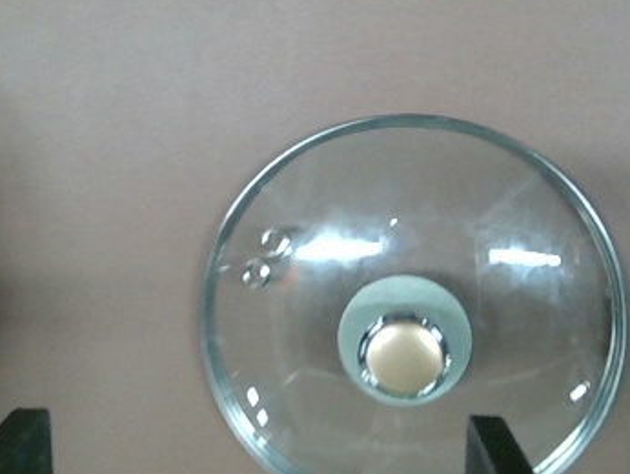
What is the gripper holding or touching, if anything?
The gripper doesn't appear to be holding anything.
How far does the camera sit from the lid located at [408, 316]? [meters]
0.359 metres
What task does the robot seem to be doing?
It seems to be moving in to pick up a round glass lid.
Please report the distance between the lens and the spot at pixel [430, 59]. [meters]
0.388 metres
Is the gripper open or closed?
The gripper is open, with its two dark fingers wide apart.
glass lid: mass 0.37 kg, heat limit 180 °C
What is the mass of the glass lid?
0.37 kg
